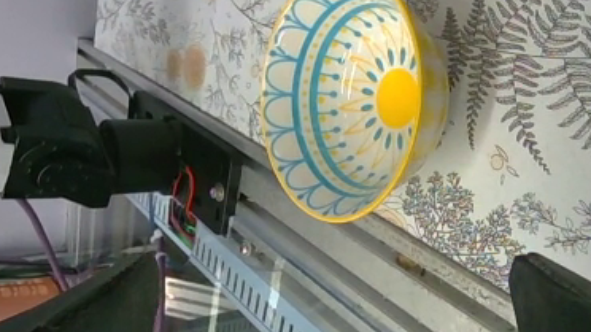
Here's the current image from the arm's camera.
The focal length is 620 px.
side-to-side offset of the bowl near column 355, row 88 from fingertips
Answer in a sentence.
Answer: The side offset from the fingertips to the bowl works out to 1.0 cm right.
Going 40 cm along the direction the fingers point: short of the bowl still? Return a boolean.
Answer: false
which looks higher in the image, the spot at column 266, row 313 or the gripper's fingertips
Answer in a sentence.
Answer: The gripper's fingertips are higher in the image.
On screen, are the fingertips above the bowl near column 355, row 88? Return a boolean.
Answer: False.
